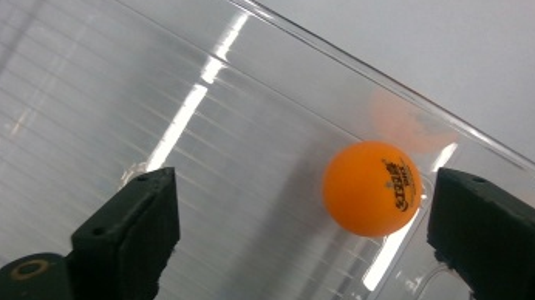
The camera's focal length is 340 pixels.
Could a parallel gripper set to 0.7 inches close around the orange ball? -> No.
what depth is the orange ball at
No need to be exact. -> 5 inches.
